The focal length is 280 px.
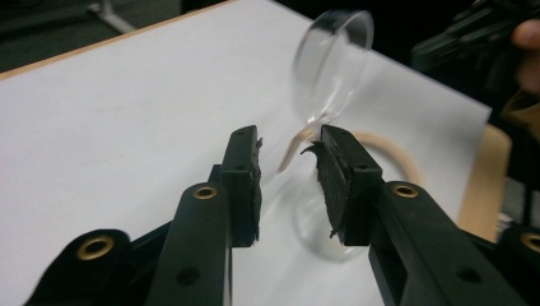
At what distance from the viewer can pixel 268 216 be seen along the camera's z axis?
0.895 ft

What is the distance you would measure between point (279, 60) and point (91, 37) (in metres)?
1.745

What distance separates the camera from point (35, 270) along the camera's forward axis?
8.17 inches

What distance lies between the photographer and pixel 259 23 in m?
0.526

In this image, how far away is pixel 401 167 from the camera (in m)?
0.225

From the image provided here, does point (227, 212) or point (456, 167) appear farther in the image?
point (456, 167)

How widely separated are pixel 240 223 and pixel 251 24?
0.507 meters

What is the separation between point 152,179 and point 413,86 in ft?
1.467

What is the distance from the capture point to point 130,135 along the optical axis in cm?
30.3

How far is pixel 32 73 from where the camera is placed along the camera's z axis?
0.335 meters

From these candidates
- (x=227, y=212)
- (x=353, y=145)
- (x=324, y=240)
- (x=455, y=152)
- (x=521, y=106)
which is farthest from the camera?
(x=455, y=152)

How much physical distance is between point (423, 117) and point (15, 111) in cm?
52.8

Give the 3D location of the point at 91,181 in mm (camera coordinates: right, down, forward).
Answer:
(-170, 27, 260)

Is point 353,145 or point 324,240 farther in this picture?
point 324,240

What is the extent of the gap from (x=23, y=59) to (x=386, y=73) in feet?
5.974

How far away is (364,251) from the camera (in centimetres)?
26.7

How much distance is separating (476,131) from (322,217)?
325 mm

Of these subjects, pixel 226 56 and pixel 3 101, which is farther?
pixel 226 56

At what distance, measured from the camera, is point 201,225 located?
64mm

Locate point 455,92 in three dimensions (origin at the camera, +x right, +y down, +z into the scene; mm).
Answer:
(336, -110, 498)

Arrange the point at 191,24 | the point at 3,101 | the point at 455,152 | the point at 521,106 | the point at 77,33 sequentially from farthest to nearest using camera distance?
the point at 77,33 → the point at 191,24 → the point at 455,152 → the point at 521,106 → the point at 3,101

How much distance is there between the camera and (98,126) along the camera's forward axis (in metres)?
0.302

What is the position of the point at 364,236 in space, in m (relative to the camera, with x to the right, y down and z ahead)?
(0.029, 0.025, 0.084)
